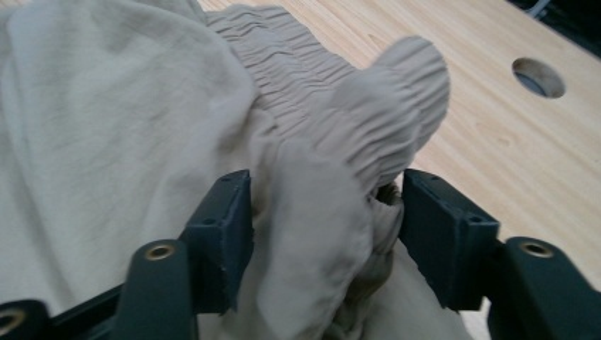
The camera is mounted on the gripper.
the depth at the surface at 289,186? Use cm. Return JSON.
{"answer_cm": 9.1}

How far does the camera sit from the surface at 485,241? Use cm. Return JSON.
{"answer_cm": 6.9}

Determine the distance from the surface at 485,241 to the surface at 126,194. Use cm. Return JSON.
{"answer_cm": 14.8}

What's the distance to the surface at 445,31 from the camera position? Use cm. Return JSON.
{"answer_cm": 28.7}

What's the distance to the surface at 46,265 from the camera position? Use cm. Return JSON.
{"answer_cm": 12.7}

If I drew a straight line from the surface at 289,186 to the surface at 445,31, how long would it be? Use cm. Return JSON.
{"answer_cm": 27.5}

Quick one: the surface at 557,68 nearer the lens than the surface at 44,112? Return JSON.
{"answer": false}

